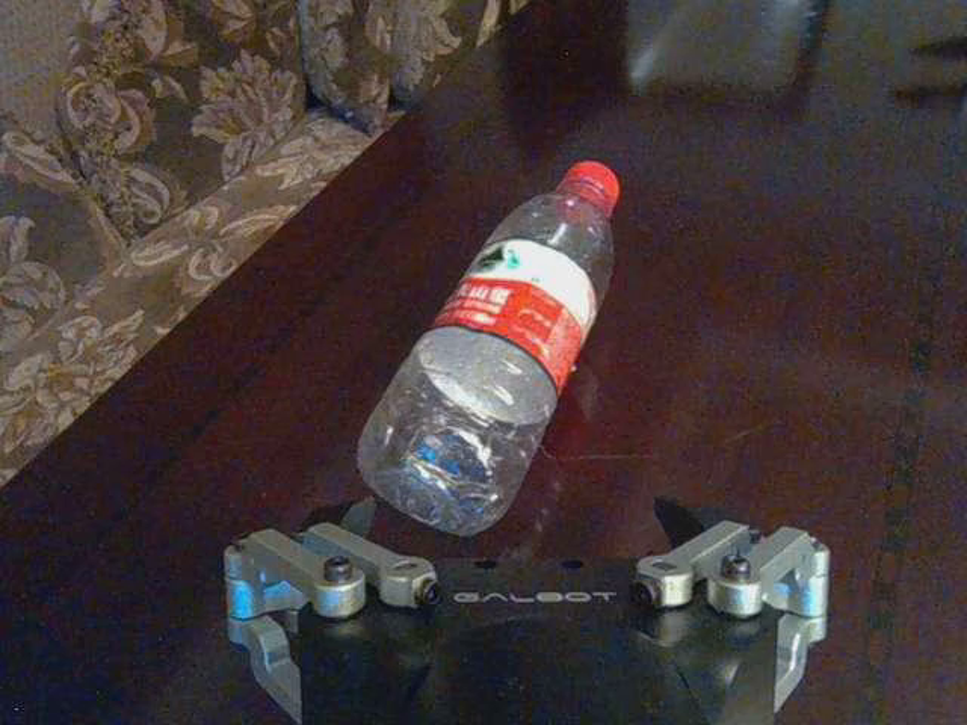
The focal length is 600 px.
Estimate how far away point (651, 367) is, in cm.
29.2
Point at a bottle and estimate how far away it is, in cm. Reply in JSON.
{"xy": [455, 429], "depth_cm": 22.6}
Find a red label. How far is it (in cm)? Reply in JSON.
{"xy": [515, 310], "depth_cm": 24.2}
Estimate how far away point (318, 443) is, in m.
0.29
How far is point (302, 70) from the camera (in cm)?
135.8
